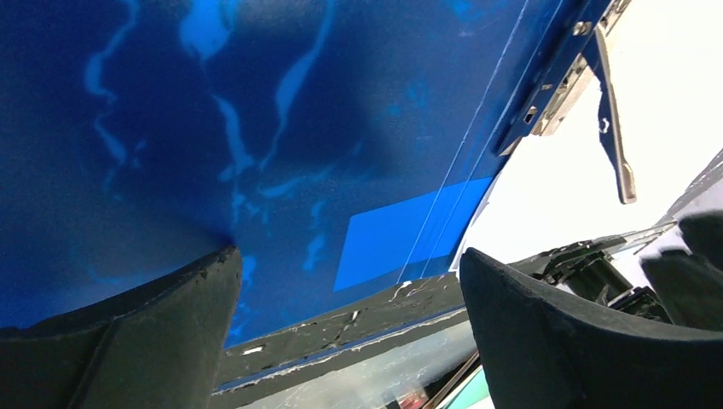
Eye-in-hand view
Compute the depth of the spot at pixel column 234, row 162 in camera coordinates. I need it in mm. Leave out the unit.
118

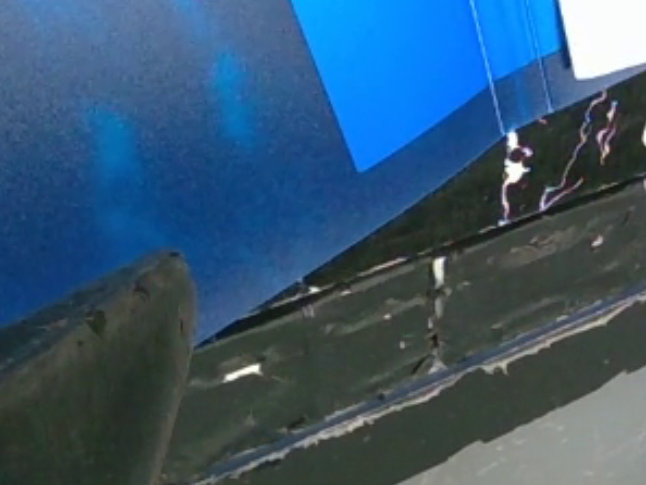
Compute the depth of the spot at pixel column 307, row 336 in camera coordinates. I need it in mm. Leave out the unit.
340

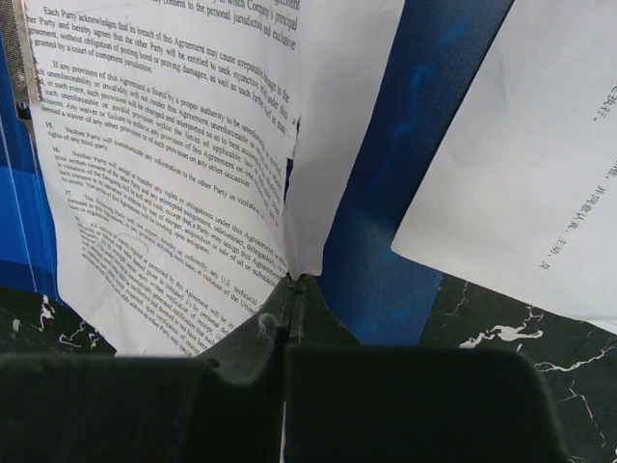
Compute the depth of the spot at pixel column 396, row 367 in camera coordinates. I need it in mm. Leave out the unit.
32

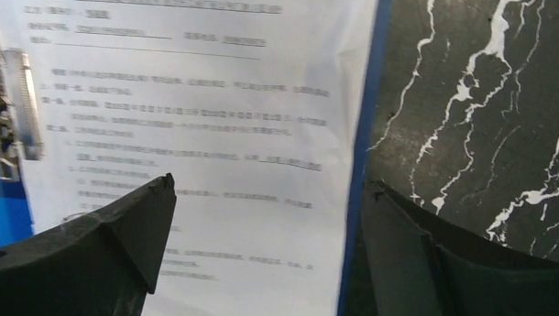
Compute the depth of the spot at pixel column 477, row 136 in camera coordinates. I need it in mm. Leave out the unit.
227

